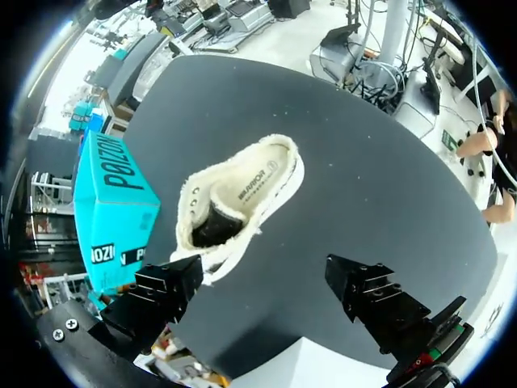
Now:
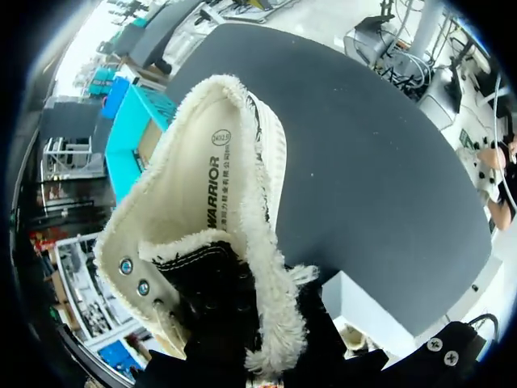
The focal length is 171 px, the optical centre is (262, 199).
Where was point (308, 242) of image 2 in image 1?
[254, 308]
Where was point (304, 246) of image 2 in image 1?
[252, 312]
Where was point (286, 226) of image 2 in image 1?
[228, 291]
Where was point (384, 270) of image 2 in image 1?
[357, 331]
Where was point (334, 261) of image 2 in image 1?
[290, 327]
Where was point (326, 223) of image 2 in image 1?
[272, 289]
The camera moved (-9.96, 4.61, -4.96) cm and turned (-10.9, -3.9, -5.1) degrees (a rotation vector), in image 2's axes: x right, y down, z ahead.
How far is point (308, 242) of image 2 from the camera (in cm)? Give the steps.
Same point in image 1: (254, 308)
Lens distortion: too large to triangulate
Depth by eye ≈ 32.5 cm
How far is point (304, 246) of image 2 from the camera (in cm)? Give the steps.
Same point in image 1: (252, 312)
Lens distortion: too large to triangulate
Depth by eye ≈ 32.9 cm
